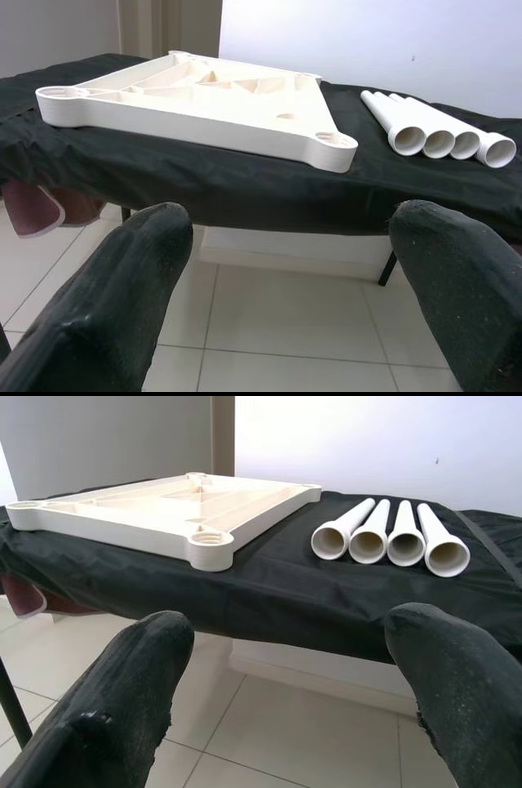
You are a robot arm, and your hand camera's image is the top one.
Of the pair the spot at [468, 247] and the spot at [72, 182], the one farther out is the spot at [72, 182].
The range from the camera to the spot at [130, 159] is 0.321 m.
The distance from the camera to the spot at [445, 144] is 0.456 m.
From the camera's viewpoint, the farther of the spot at [432, 182] and the spot at [157, 329] is the spot at [432, 182].
The image puts the spot at [101, 107] at a depth of 0.344 m.
